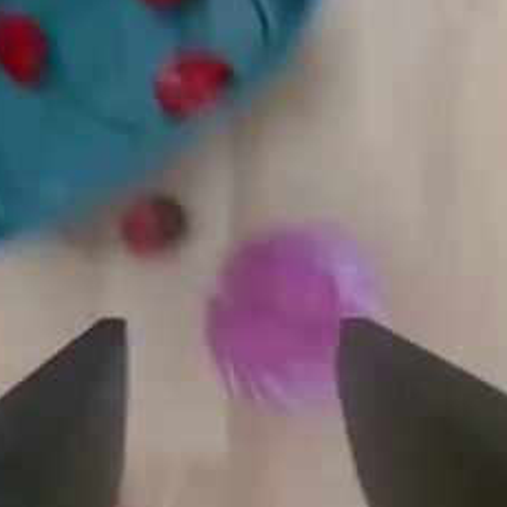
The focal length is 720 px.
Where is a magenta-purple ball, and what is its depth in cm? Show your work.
Location: (292, 303)
Endpoints: (245, 398), (327, 231)
Apparent size = √((327 - 245)² + (398 - 231)²) = 186 px
Real size ≈ 5.4 cm
Depth = focal length × real size / apparent size = 720 × 5.4 / 186 = 20.9 cm
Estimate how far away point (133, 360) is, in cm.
25.3
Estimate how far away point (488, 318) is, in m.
0.226
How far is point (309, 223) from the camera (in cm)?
24.1
